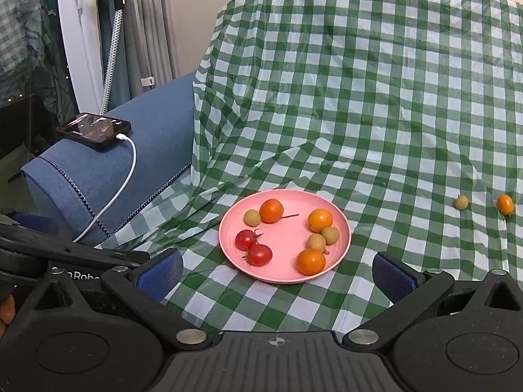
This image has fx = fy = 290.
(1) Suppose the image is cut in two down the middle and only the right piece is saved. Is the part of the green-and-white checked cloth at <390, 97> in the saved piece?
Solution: yes
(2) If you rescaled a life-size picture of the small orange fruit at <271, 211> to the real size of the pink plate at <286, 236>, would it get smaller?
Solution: no
